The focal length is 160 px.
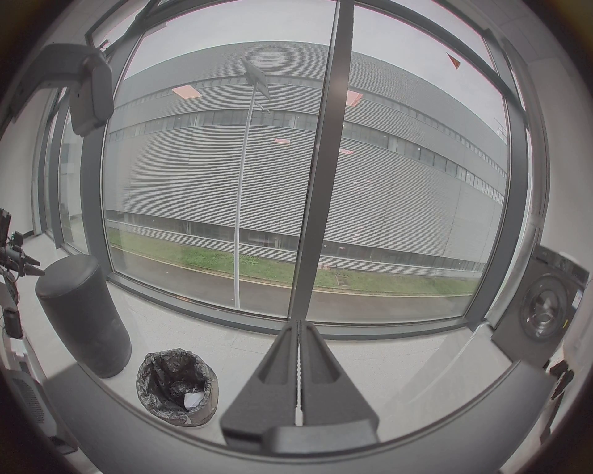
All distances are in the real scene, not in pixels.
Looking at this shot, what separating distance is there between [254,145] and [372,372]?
1.182 meters

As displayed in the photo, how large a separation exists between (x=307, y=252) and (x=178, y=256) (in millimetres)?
730

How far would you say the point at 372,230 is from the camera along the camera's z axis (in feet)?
2.281

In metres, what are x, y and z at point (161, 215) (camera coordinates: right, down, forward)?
(-0.718, -0.125, 0.713)

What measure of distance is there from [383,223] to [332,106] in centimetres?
52.6

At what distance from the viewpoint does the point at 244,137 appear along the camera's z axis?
60.2 cm

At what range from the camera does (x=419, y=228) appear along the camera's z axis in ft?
2.260

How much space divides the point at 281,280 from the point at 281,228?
0.266 m

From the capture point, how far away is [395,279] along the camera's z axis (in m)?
0.778

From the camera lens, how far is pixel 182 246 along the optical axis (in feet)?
2.495

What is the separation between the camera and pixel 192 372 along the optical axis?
1.185 feet

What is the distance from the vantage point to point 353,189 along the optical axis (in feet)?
2.100

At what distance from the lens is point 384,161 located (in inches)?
23.49

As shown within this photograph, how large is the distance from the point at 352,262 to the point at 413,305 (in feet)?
1.902

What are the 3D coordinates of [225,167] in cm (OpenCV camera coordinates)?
(-30.7, -31.4, 64.6)

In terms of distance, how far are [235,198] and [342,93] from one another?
588mm

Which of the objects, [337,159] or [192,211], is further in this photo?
[192,211]

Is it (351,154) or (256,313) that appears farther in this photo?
(256,313)

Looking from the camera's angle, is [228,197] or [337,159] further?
[228,197]

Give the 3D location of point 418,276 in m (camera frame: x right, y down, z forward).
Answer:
(0.714, 0.221, 0.775)

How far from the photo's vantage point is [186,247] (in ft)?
2.499
